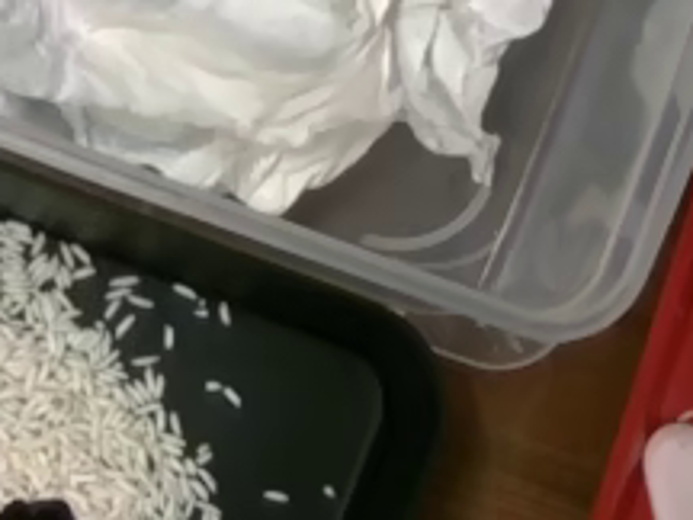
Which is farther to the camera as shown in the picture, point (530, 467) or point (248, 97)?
point (530, 467)

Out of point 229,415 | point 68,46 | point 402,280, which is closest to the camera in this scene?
point 402,280

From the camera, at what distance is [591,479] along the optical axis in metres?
0.297

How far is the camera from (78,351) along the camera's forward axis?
11.37 inches

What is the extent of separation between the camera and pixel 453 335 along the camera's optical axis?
294 mm

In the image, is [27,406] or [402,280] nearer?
[402,280]

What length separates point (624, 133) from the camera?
29.8 centimetres

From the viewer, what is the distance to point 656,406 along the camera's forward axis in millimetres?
294

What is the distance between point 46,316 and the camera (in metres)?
0.289

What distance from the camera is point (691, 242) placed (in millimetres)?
291

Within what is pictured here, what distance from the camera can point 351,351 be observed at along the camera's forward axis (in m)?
0.293

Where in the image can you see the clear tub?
(665, 91)

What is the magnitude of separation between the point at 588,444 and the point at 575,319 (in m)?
0.114

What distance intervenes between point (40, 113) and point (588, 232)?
144 mm

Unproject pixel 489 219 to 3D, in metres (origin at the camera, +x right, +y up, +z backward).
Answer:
(0.041, 0.011, -0.296)

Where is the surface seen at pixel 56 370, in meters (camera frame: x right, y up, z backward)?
(-0.070, -0.027, -0.287)

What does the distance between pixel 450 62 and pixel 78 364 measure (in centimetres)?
12.2

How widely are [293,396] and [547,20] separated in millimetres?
130
